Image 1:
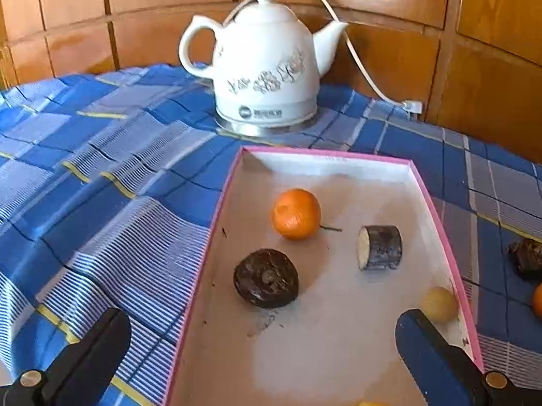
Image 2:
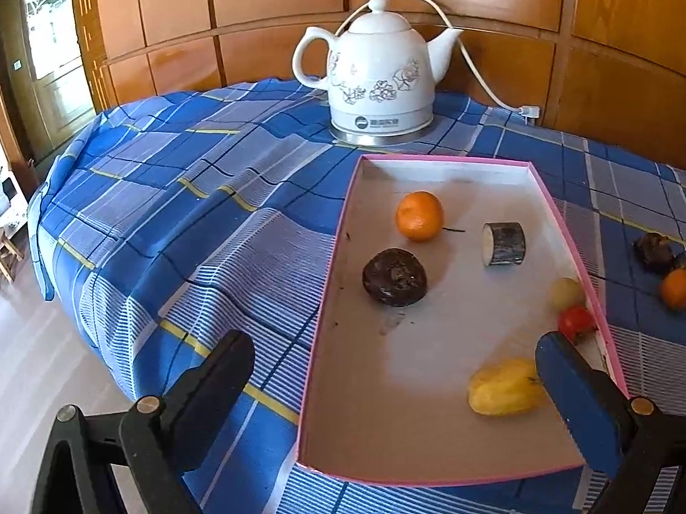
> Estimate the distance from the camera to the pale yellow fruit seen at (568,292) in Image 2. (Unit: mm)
about 220 mm
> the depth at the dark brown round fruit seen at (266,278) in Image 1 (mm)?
about 211 mm
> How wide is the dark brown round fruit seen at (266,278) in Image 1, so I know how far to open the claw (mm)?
about 43 mm
